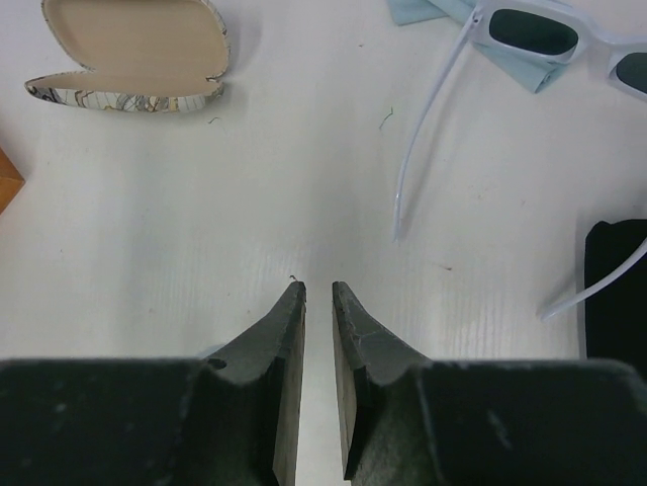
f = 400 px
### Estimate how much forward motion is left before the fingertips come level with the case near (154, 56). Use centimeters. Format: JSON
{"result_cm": 23.9}

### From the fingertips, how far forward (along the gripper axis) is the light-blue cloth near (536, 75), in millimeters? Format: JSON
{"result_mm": 155}

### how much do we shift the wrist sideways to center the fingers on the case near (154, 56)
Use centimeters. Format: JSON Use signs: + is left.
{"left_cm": 13.5}

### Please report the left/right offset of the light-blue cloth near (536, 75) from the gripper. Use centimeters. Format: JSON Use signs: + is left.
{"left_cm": -13.6}

